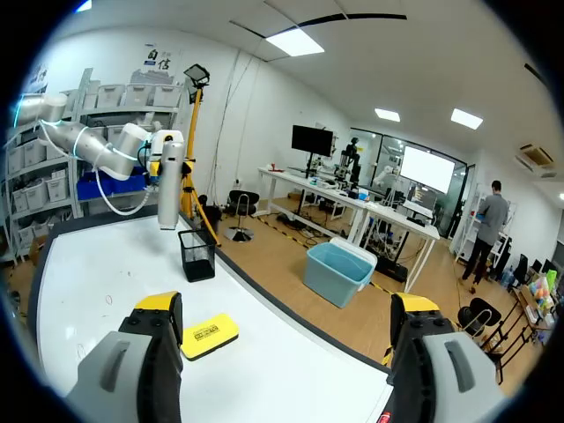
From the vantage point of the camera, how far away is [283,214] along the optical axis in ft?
10.464

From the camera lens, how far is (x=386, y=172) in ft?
8.353

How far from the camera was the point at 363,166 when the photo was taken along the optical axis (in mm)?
5475

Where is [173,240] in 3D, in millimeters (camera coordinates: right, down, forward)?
(-359, 77, 506)

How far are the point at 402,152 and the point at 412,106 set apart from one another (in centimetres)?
230.0

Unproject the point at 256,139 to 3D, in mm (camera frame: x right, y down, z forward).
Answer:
(-519, -1325, 3021)

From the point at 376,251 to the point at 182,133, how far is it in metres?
3.106

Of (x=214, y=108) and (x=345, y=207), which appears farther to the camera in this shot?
(x=345, y=207)

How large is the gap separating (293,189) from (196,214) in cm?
268.4

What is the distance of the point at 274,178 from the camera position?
8.918 feet

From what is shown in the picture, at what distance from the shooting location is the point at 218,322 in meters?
0.268

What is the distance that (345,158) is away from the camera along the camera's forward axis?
359.7 cm

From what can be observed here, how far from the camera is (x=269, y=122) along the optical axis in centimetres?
305.9

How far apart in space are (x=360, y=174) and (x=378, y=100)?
2.842 metres

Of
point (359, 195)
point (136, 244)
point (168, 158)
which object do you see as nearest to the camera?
point (168, 158)

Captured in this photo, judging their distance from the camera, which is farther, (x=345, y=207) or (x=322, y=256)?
(x=345, y=207)

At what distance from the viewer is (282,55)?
2.170 metres

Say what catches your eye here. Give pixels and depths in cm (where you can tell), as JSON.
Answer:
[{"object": "black mesh holder", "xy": [197, 256]}, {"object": "eraser", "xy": [210, 335], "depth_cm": 23.8}]
